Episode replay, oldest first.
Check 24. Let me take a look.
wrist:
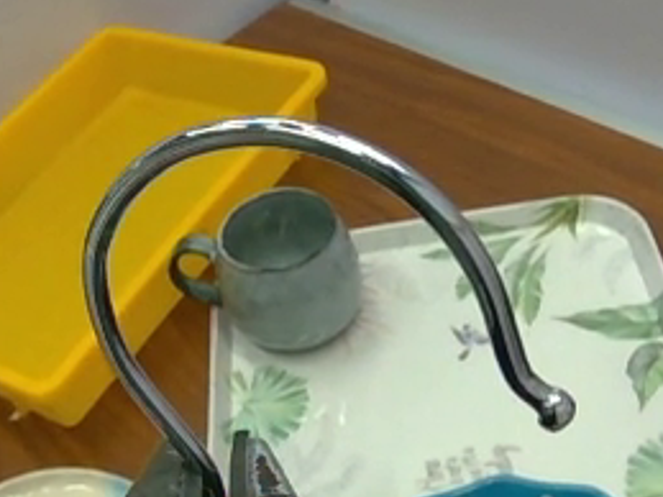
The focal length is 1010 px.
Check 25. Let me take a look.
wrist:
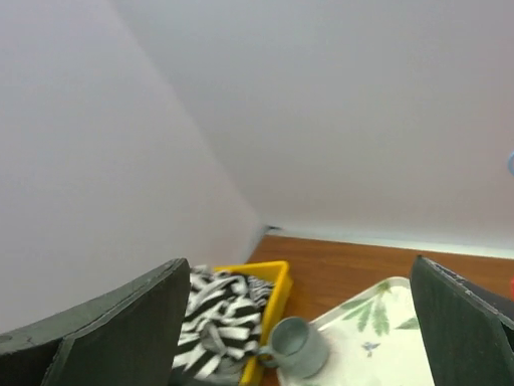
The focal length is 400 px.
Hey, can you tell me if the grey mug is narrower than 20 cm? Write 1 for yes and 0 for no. 1
